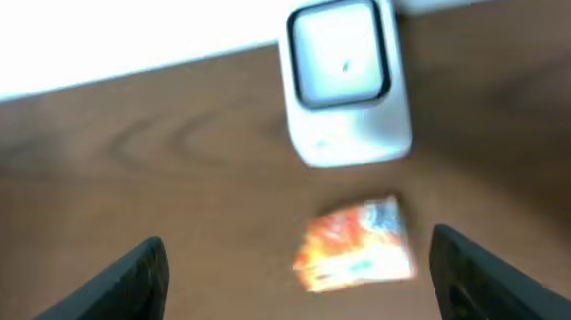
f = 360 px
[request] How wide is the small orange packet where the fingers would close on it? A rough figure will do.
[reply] 61mm
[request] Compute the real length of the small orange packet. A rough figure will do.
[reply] 93mm
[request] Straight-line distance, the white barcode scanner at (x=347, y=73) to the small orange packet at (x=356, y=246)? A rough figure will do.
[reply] 134mm
